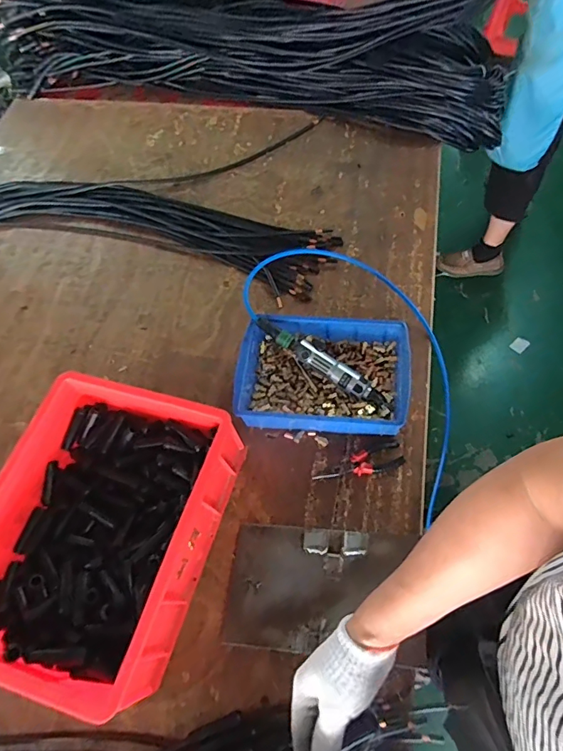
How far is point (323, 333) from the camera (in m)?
0.810
